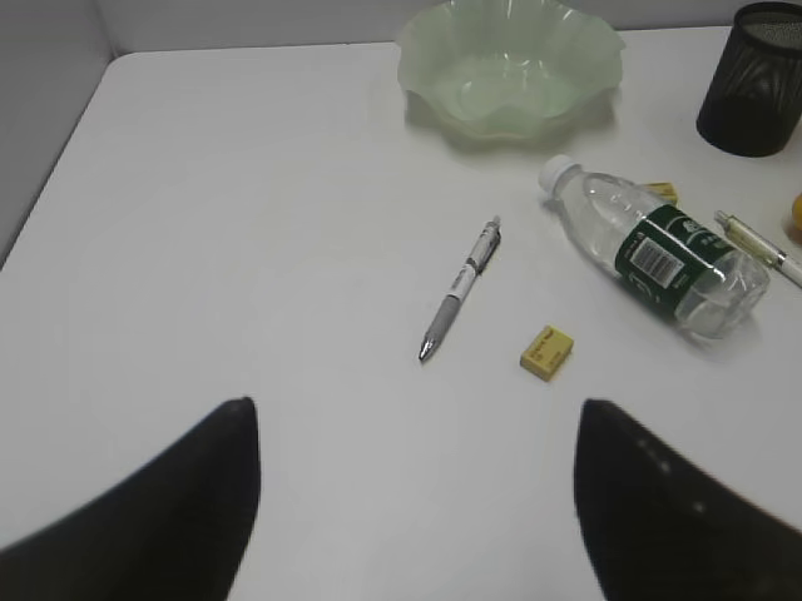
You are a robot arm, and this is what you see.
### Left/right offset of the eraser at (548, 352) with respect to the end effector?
92 mm to the right

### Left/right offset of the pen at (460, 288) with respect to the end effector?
38 mm to the right

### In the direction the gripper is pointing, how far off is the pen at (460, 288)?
308 mm

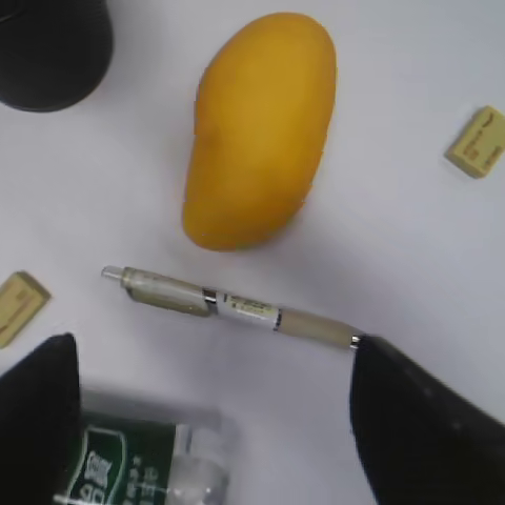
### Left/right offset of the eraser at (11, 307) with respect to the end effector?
96 mm to the left

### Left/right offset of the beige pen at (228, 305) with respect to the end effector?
10 mm to the right

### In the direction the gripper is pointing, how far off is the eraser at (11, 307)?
121 mm

